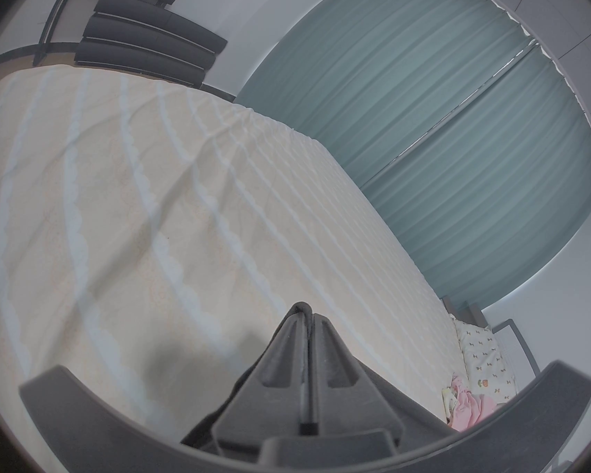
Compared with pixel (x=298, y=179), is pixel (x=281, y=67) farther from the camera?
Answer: Yes.
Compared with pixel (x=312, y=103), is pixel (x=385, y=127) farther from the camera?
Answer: No.
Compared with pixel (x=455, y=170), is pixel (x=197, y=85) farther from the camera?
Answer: Yes.
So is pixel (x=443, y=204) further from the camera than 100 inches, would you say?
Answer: No.
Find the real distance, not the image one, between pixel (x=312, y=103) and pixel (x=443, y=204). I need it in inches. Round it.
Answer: 57 inches.
